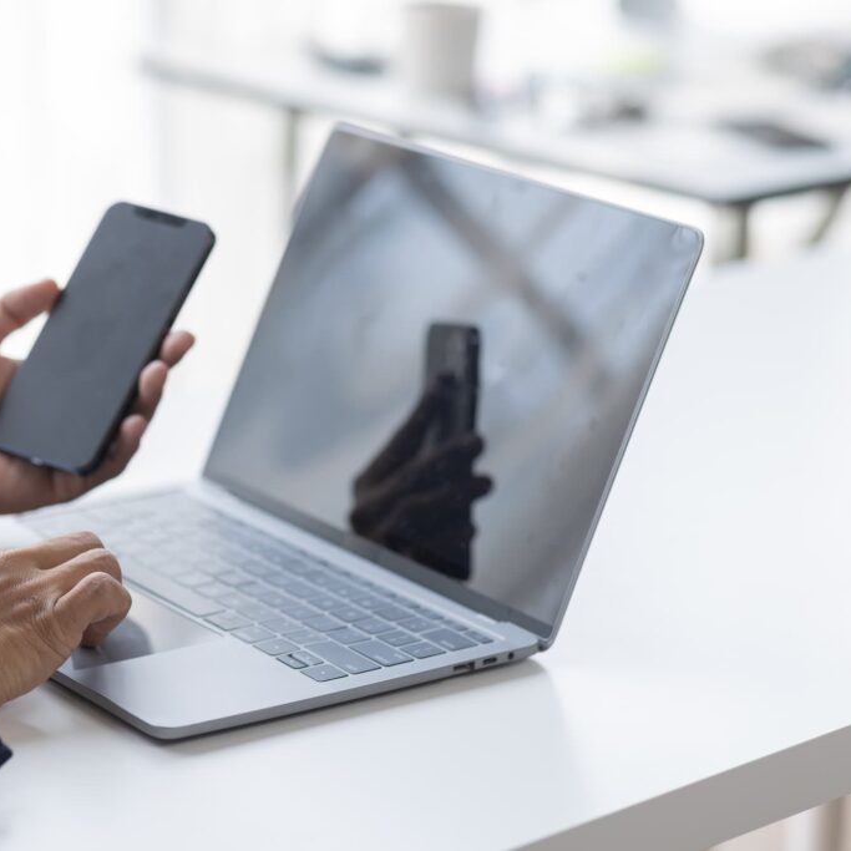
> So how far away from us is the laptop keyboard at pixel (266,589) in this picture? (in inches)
approx. 47.0 in
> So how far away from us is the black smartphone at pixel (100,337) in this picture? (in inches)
approx. 51.1 in
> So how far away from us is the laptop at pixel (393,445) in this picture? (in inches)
approx. 49.3 in
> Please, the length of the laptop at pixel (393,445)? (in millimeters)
approx. 348 mm
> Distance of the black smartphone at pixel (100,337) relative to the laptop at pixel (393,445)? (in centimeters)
approx. 17.0 cm
